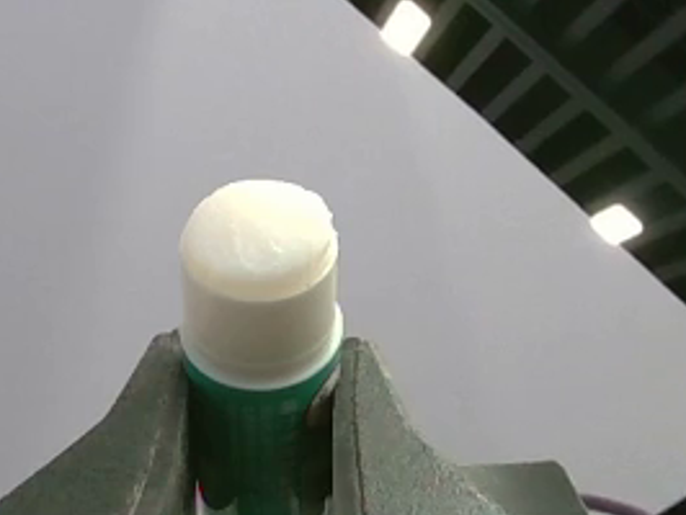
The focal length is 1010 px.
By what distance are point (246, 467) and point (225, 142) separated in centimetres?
76.0

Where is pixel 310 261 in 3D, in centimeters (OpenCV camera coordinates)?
(-0.4, 0.0, 11.2)

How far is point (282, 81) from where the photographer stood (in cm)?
89.1

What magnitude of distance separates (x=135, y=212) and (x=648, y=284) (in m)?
0.46

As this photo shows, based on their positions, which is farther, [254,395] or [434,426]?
[434,426]

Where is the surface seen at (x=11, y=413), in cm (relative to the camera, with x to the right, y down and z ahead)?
(-26.4, 12.4, 80.2)

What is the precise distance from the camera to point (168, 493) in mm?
91

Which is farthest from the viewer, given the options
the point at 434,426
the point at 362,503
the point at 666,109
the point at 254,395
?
the point at 666,109

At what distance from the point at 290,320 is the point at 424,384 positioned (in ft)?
2.48

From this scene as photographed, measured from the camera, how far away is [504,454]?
0.86 m

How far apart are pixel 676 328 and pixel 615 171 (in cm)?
225.2

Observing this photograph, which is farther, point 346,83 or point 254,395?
point 346,83

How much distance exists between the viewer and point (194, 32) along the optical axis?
888mm

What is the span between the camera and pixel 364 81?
2.964 feet

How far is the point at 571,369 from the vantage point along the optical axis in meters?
0.88

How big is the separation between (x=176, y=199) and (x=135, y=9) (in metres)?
0.18

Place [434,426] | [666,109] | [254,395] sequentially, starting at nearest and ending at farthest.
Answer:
[254,395], [434,426], [666,109]

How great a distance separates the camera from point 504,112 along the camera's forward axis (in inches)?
127.44

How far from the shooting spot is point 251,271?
110 mm

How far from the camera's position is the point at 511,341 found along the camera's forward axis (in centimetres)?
87.9

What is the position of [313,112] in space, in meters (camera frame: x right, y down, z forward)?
(-0.026, -0.129, 0.890)

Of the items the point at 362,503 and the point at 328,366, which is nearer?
the point at 362,503
